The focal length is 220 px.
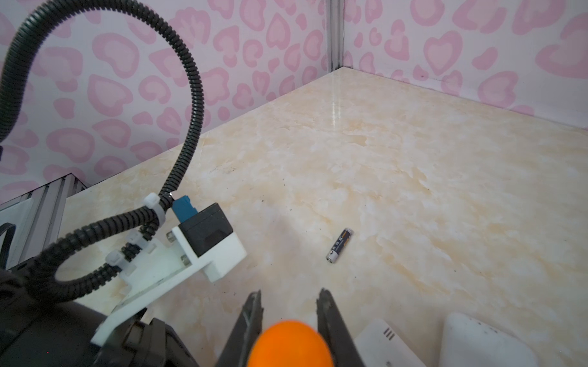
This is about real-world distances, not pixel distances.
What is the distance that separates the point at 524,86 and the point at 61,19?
58.5 cm

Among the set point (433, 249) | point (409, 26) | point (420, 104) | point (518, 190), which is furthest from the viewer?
point (409, 26)

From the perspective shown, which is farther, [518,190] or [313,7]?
[313,7]

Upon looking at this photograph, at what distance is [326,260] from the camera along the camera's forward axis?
0.242m

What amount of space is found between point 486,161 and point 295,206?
0.271m

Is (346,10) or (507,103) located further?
(346,10)

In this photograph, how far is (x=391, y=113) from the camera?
1.383 feet

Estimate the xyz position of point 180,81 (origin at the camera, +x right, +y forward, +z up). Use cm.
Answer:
(-25.9, 48.2, 21.7)

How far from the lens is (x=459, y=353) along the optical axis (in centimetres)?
16.3

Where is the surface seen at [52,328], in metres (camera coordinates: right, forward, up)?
(-0.119, 0.102, -0.067)

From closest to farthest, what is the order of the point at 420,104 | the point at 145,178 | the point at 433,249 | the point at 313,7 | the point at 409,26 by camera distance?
the point at 433,249, the point at 145,178, the point at 420,104, the point at 409,26, the point at 313,7

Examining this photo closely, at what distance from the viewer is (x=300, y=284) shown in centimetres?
22.9

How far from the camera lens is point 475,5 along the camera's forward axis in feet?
1.245

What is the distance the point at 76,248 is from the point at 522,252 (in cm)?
35.6

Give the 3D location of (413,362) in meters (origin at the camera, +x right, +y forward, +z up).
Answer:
(0.088, 0.163, -0.123)

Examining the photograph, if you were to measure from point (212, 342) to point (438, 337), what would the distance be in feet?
0.656

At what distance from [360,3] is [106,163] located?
70.4 centimetres

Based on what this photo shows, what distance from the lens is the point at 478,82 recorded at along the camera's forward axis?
0.425 meters

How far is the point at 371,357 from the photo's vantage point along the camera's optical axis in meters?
0.168

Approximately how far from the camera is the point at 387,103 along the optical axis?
1.478 ft

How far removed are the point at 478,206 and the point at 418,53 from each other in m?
0.375

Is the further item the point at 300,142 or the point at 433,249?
the point at 300,142

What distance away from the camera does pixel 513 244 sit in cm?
22.8
